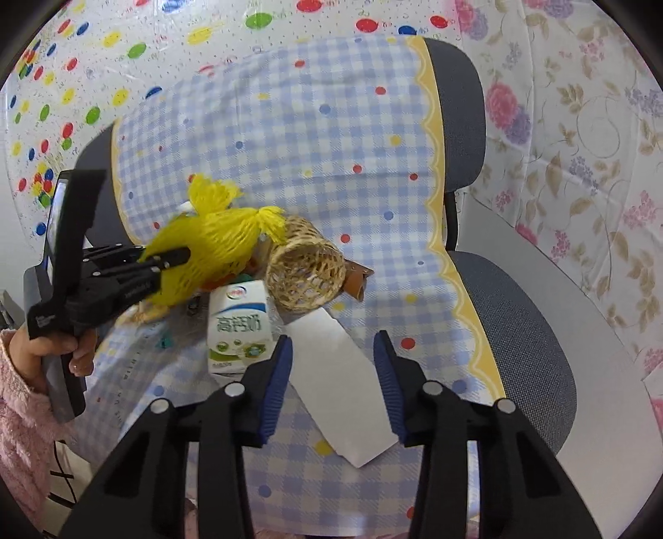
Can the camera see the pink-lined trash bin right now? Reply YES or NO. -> NO
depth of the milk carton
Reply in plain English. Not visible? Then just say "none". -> It's roughly 0.237 m from the lens.
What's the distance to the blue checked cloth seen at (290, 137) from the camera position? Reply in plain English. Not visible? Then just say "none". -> About 0.315 m.
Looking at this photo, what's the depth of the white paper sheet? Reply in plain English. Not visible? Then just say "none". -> Roughly 0.218 m.
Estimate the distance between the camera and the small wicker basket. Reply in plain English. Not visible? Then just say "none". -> Approximately 0.290 m.
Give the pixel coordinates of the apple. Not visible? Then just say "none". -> none
